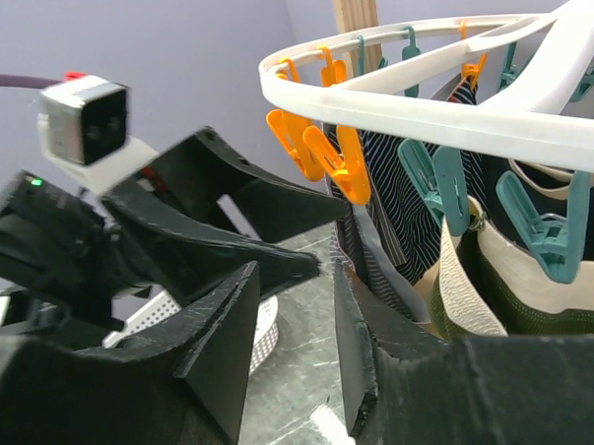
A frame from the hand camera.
The distance between the lens and the point at 472,85 is 0.44 m.
Comparing the point at 359,319 and the point at 322,21, the more distant object is the point at 322,21.
The point at 165,350 has a depth from the camera of 0.07 m.
